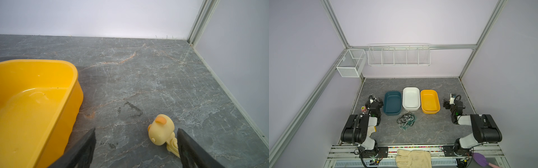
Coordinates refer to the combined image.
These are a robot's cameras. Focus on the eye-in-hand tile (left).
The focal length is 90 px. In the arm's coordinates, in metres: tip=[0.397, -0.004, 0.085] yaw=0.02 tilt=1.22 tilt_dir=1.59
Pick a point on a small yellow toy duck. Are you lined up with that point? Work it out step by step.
Small yellow toy duck: at (160, 133)
Going straight down, the gripper lands at: (134, 149)
Gap right in the image ≈ 0.037 m
Gap up in the image ≈ 0.013 m
Image right, in the arm's axes = (cos(yaw), sin(yaw)) = (cos(0.02), sin(0.02)) = (1.000, 0.020)
Image up, in the arm's axes = (-sin(yaw), cos(yaw)) = (-0.020, 1.000)
Move = gap right × image right + gap up × image up = 0.037 × (1.000, 0.020) + 0.013 × (-0.020, 1.000) = (0.037, 0.014) m
Goal = tip + move = (0.397, -0.004) + (0.037, 0.014) = (0.434, 0.010) m
Length of the move = √(0.037² + 0.014²) = 0.040 m
Lined up (within 0.02 m)? 0.040 ≥ 0.02, so no
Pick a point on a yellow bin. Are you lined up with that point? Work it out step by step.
Yellow bin: at (36, 101)
Going straight down, the gripper lands at: (134, 149)
Gap right in the image ≈ -0.196 m
Gap up in the image ≈ 0.073 m
Image right, in the arm's axes = (cos(yaw), sin(yaw)) = (cos(0.02), sin(0.02)) = (1.000, 0.020)
Image up, in the arm's axes = (-sin(yaw), cos(yaw)) = (-0.020, 1.000)
Move = gap right × image right + gap up × image up = -0.196 × (1.000, 0.020) + 0.073 × (-0.020, 1.000) = (-0.197, 0.069) m
Goal = tip + move = (0.397, -0.004) + (-0.197, 0.069) = (0.200, 0.065) m
Length of the move = √((-0.197)² + 0.069²) = 0.209 m
Lined up (within 0.02 m)? 0.209 ≥ 0.02, so no
